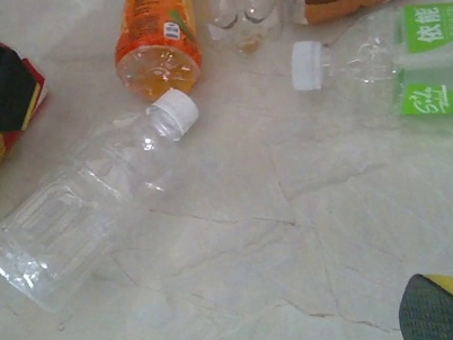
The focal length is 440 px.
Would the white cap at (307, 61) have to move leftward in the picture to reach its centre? yes
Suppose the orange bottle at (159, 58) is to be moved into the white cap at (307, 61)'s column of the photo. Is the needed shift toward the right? yes
